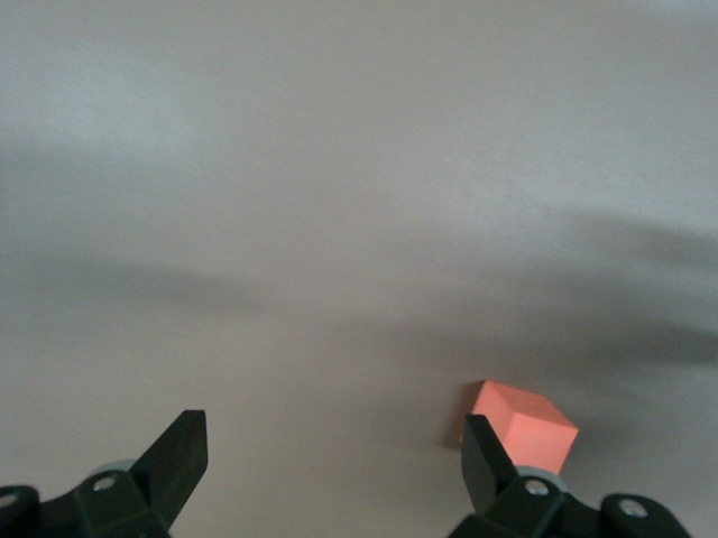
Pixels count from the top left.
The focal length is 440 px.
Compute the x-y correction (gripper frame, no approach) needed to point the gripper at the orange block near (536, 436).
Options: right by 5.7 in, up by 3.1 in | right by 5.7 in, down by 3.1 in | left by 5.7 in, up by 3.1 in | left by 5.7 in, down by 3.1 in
right by 5.7 in, down by 3.1 in
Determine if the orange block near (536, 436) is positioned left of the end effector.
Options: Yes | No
No
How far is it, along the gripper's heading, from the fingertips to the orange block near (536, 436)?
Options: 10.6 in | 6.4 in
6.4 in
